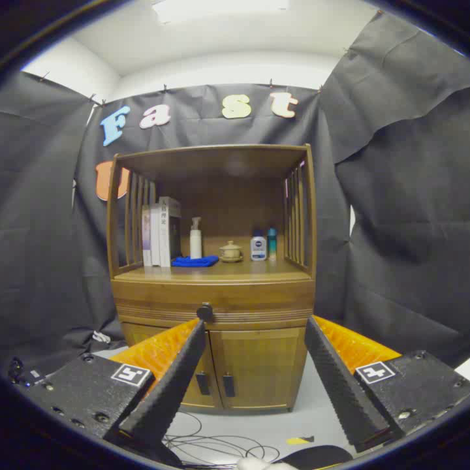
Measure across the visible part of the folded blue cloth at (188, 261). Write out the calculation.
Actual span ≈ 16.9 cm
Opposite edges: (171, 263), (218, 260)
Span in the image = √((218 - 171)² + (263 - 260)²) = 47 px
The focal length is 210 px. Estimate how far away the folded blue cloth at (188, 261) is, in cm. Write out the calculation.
Depth = focal length × actual span / span in the image = 210 × 16.9 / 47 = 75.5 cm
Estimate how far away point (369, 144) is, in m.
0.806
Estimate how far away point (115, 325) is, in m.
1.028
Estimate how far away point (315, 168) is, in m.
1.219
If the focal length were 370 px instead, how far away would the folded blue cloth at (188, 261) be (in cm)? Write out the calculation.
Depth = focal length × actual span / span in the image = 370 × 16.9 / 47 = 133.0 cm
